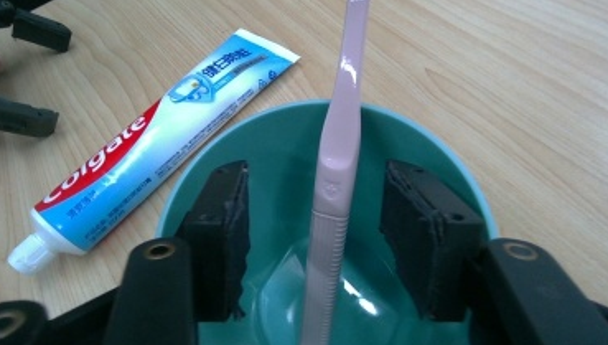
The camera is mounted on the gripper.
what depth is the teal cup at x=440, y=164 at
Options: 9.1 centimetres | 13.3 centimetres
9.1 centimetres
What is the distance between the camera and the pink toothbrush at x=338, y=175?
Options: 6.9 centimetres | 2.6 centimetres | 4.3 centimetres | 11.0 centimetres
11.0 centimetres
Pixel x=488, y=30 — depth?
Options: 25.8 centimetres | 15.7 centimetres
25.8 centimetres
I want the one farther from the camera, pixel x=122, y=319 or pixel x=564, y=198.
Options: pixel x=122, y=319 | pixel x=564, y=198
pixel x=564, y=198
Straight-line distance, pixel x=350, y=70 to the pink toothbrush at x=338, y=175?
Options: 5.3 centimetres | 3.5 centimetres | 7.9 centimetres
3.5 centimetres
Please tell me the depth of pixel x=267, y=283 as seen from the camera.
Options: 17.6 centimetres | 129.5 centimetres | 34.3 centimetres | 66.6 centimetres
17.6 centimetres
